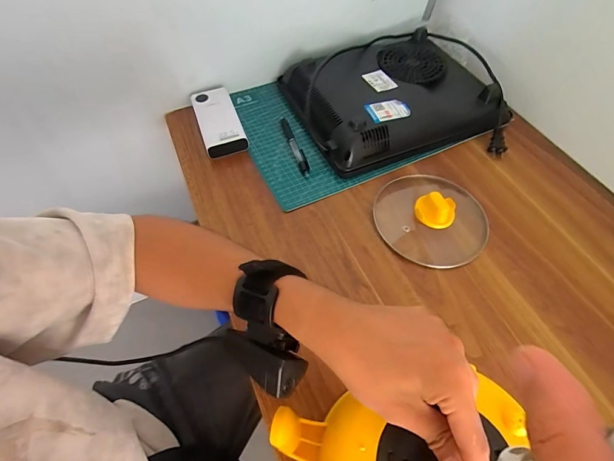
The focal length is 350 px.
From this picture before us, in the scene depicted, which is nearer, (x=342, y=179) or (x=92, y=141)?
(x=342, y=179)

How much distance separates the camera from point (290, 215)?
19.75 inches

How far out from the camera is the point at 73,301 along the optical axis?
0.275 m

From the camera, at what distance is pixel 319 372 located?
1.272 ft

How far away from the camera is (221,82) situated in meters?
0.645

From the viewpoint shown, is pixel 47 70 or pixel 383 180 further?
pixel 47 70

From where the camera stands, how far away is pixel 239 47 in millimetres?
561

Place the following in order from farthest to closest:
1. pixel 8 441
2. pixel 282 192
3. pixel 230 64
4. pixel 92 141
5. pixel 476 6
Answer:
pixel 92 141, pixel 476 6, pixel 230 64, pixel 282 192, pixel 8 441

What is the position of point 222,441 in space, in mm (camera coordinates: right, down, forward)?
(-123, 307, 503)

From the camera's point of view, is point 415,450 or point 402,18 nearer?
point 415,450

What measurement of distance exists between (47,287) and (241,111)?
46.5 centimetres

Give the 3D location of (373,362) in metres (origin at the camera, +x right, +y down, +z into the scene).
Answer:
(0.041, 0.081, 0.212)

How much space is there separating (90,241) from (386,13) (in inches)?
26.64

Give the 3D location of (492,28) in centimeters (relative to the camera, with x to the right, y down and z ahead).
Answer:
(37.5, -40.8, 69.8)

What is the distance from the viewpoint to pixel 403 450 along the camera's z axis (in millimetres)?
244

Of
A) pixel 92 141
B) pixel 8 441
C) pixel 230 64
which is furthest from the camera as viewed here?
pixel 92 141

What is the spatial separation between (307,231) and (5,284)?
326mm

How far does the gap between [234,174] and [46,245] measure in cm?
32.0

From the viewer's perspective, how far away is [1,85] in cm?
68.6

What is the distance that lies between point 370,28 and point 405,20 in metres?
0.090

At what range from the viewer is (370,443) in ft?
0.795

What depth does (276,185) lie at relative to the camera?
1.745ft

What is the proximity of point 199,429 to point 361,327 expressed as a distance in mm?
396
